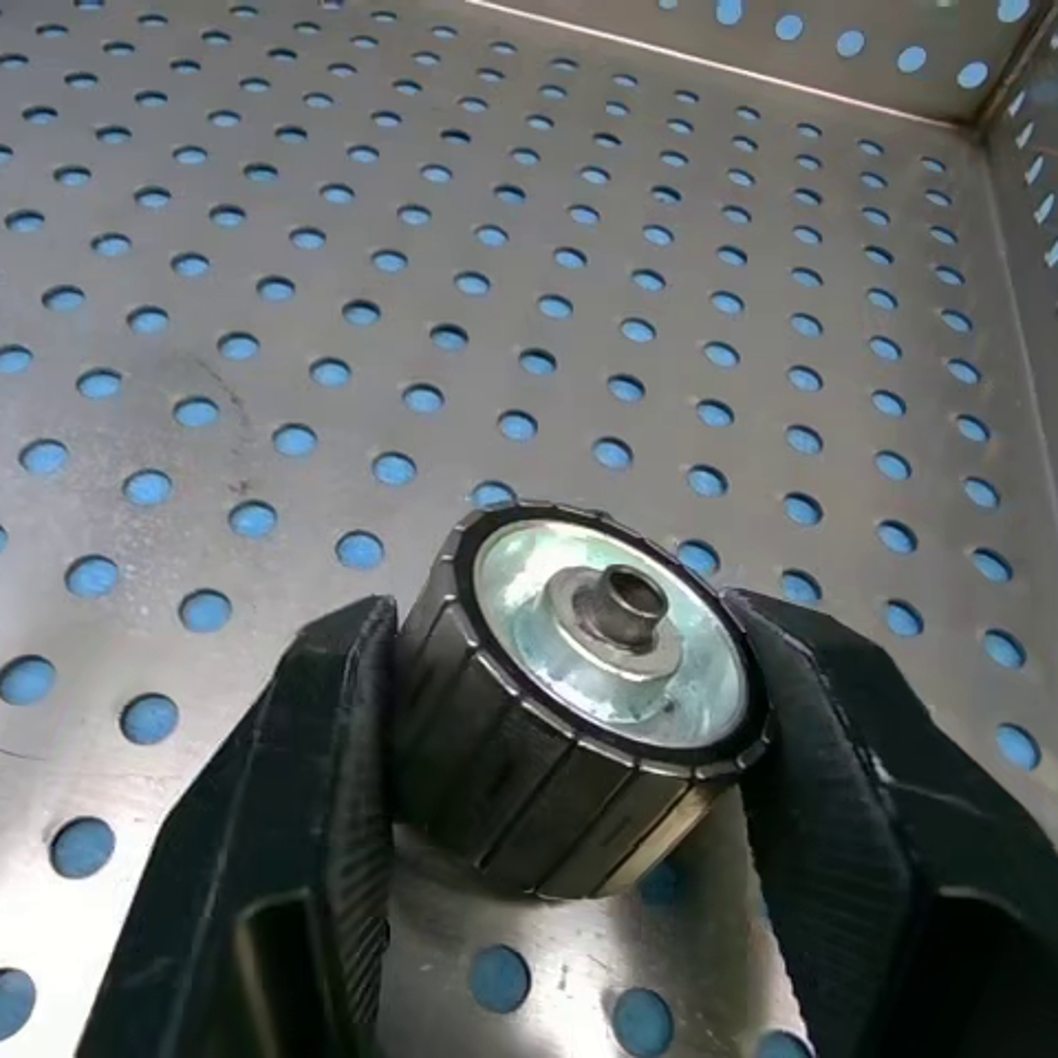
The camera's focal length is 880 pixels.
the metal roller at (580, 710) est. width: 3.5cm
